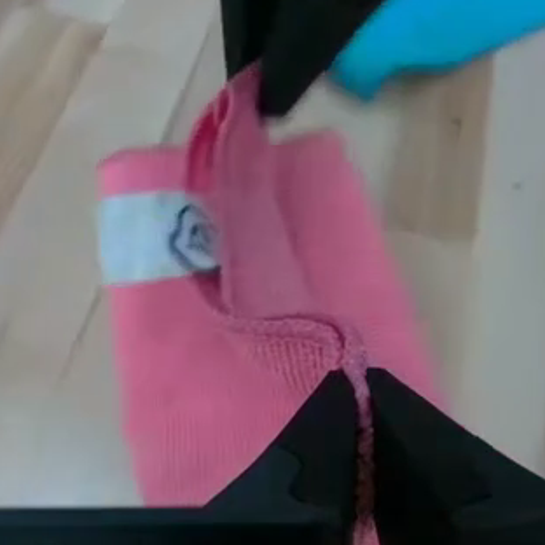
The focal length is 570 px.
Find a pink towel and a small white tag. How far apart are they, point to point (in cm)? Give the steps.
Pink towel: at (201, 245), depth: about 14.1 cm
Small white tag: at (154, 227), depth: about 14.0 cm
Offset in the image plane: about 1.2 cm
Depth offset = 14.1 - 14.0 = 0.1 cm
Straight-line distance = sqrt(offset in the image plane^2 + depth offset^2) = sqrt(1.2^2 + 0.1^2) = 1.2 cm
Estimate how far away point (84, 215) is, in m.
0.21
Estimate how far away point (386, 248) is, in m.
0.22
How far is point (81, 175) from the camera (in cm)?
22.2
